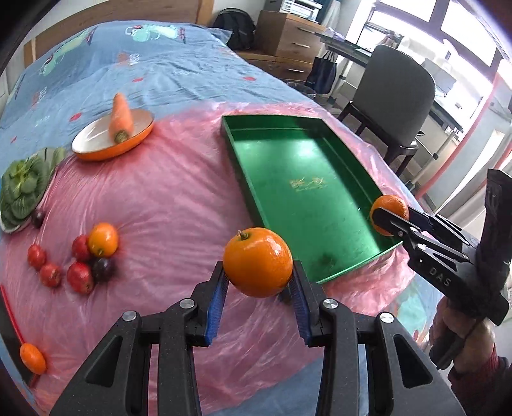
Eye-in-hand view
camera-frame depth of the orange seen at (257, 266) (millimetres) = 98
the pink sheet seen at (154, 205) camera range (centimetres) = 21.4
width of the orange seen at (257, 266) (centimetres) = 4.0
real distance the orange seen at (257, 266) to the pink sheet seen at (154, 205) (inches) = 6.9
